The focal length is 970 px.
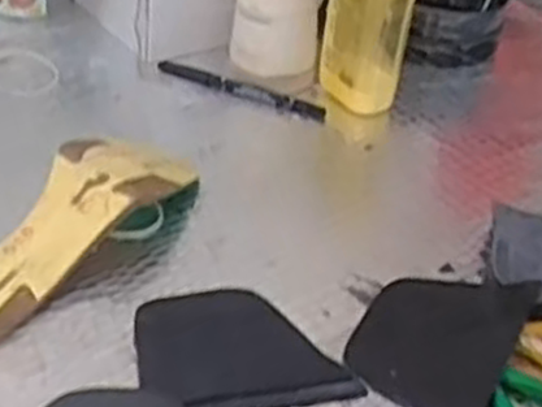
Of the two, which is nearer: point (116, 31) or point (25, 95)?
point (25, 95)

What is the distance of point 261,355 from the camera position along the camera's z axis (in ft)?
1.810

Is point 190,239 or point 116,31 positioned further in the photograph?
point 116,31

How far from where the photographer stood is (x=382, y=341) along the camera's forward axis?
0.567 metres

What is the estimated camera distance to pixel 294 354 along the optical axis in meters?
0.558

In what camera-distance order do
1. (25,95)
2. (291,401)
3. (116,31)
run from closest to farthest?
(291,401), (25,95), (116,31)

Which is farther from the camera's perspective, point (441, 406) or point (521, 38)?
point (521, 38)

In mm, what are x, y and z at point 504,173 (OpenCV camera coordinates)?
(176, -22, 739)

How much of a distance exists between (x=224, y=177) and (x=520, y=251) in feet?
0.713

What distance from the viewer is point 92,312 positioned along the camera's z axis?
0.573 meters

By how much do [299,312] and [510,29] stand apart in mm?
515

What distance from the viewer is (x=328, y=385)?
1.779 ft

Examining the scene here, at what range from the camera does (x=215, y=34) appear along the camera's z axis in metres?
0.878

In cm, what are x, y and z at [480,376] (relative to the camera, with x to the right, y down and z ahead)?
(11.8, 9.8, 55.0)

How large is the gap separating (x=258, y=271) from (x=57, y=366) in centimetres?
14.0

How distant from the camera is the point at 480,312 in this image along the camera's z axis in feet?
1.886

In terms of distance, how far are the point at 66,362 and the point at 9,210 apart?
16.2 centimetres

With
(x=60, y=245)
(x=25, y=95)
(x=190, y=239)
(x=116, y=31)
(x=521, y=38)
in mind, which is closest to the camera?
(x=60, y=245)

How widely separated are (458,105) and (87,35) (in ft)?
1.096

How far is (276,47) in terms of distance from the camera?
0.793m

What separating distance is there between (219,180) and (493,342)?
239 mm

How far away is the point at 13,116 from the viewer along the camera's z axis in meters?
0.741

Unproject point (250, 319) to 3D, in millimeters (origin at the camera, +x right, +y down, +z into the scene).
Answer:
(-12, 69, 573)
